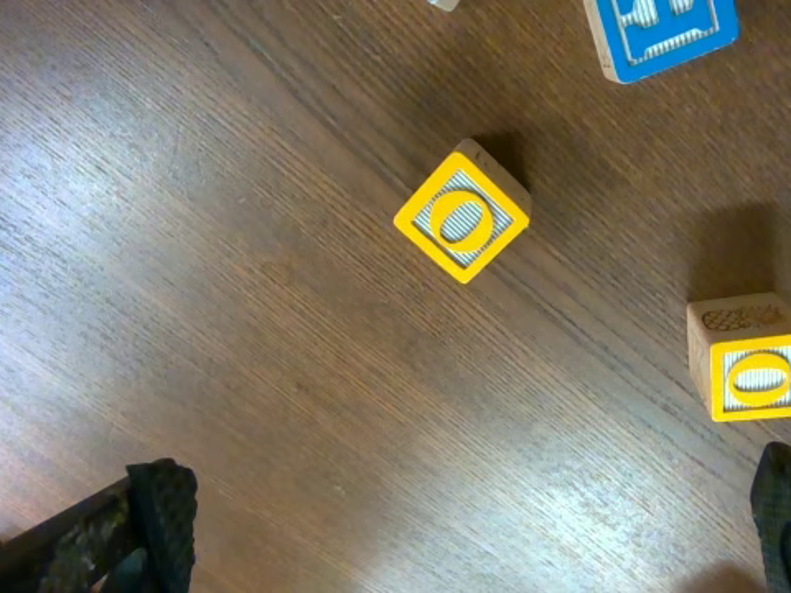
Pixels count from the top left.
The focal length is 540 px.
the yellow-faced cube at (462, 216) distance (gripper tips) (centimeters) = 8.6
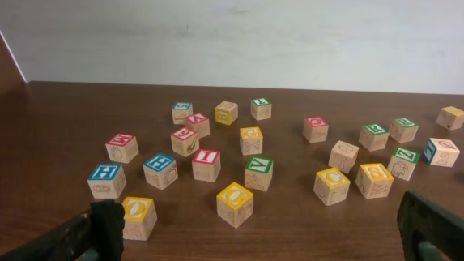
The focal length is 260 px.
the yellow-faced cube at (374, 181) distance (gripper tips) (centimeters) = 27.4
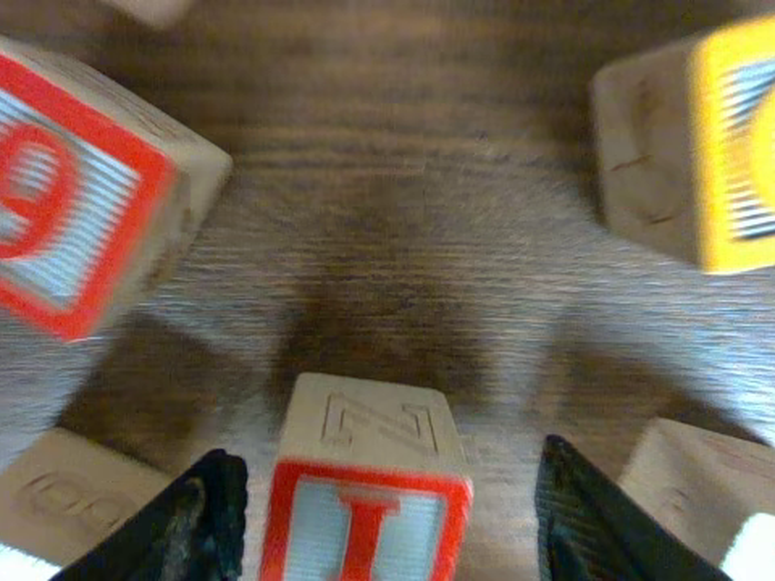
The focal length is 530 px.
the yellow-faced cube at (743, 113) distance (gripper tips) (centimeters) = 7.9
